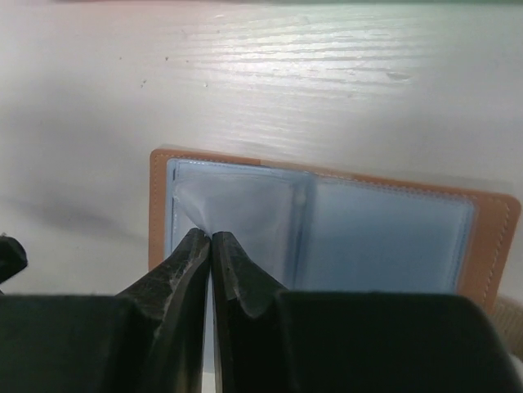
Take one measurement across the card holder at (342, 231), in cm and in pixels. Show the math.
True size ≈ 16.5 cm
Edges: (151, 206), (506, 256)
Size in the image = √((506 − 151)² + (256 − 206)²) = 359 px
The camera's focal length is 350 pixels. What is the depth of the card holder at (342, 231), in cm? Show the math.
Depth = focal length × true size ÷ size in the image = 350 × 16.5 ÷ 359 = 16.1 cm
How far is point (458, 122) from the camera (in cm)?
13.6
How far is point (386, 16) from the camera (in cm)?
13.8
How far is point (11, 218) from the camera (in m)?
0.247
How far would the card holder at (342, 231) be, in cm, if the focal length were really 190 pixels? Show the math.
Depth = focal length × true size ÷ size in the image = 190 × 16.5 ÷ 359 = 8.7 cm
